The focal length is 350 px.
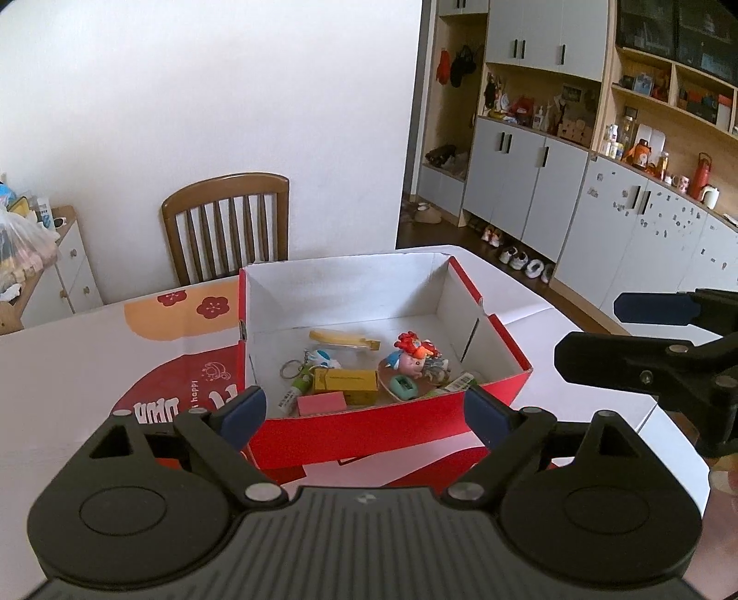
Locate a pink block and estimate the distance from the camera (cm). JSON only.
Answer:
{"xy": [321, 403], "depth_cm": 35.0}

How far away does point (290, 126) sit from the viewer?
1.05 meters

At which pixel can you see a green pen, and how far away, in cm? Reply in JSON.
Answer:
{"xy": [295, 390], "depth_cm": 37.3}

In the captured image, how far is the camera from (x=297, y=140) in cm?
109.6

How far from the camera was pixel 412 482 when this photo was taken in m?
0.32

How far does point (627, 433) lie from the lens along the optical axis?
68 millimetres

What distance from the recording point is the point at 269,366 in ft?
1.37

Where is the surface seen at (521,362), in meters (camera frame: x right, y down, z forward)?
(0.161, 0.056, 0.325)

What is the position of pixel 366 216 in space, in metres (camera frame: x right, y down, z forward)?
(0.007, -0.383, 1.428)

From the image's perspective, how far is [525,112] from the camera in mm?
2127

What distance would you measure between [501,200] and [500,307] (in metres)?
2.08

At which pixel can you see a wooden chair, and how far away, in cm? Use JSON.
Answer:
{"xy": [229, 226], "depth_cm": 115.4}

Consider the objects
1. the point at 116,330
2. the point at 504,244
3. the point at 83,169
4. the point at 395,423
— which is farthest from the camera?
the point at 504,244

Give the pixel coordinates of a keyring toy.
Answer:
(318,358)

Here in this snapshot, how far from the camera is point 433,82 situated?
8.451ft

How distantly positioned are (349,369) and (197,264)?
92.1 cm

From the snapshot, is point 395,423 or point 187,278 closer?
point 395,423

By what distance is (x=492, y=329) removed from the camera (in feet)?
1.22

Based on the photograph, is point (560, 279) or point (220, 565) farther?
point (560, 279)

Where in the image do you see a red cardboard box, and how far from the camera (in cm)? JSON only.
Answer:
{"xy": [351, 432], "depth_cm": 28.7}

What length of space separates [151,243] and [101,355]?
2.589 feet

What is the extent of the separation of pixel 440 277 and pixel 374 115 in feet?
3.20

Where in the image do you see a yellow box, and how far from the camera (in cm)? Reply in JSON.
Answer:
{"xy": [351, 382], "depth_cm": 37.4}
